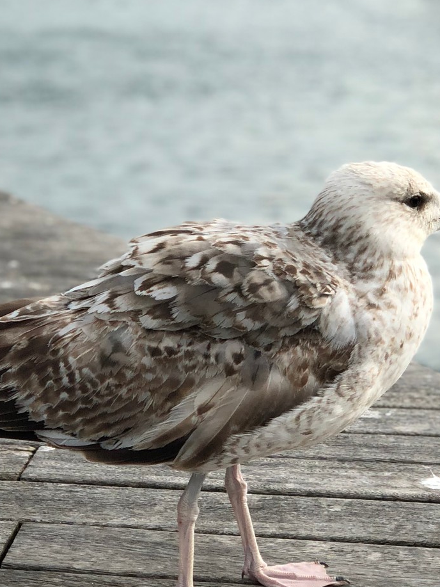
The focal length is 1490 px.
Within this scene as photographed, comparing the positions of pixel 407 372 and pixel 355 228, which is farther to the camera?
pixel 407 372

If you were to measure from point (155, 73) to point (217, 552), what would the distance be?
26163 millimetres

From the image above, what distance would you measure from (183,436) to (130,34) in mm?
33742

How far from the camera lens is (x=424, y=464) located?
428cm

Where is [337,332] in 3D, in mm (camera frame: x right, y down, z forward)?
(252, 84, 3210)

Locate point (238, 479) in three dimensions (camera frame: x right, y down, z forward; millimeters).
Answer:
(43, 428, 3454)

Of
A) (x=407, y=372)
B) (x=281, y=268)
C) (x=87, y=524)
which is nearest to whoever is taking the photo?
(x=281, y=268)

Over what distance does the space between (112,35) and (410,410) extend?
1267 inches

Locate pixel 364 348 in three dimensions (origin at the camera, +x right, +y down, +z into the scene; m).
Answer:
(0.32, 0.12, 3.25)

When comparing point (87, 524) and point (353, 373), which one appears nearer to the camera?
point (353, 373)

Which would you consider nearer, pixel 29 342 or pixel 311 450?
pixel 29 342

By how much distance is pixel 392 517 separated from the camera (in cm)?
391

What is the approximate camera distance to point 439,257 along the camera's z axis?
51.6 ft

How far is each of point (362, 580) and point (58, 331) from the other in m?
0.94

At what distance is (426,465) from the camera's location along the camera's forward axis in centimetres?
427

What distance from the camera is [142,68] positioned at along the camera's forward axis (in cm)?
3019

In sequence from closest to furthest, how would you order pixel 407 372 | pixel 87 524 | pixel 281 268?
1. pixel 281 268
2. pixel 87 524
3. pixel 407 372

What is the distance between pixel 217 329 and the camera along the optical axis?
10.4 ft

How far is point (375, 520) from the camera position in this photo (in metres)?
3.90

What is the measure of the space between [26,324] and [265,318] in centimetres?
61

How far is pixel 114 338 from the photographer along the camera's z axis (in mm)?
3224

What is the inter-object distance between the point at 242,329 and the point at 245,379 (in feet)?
0.35

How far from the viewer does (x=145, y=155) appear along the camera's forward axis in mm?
21218
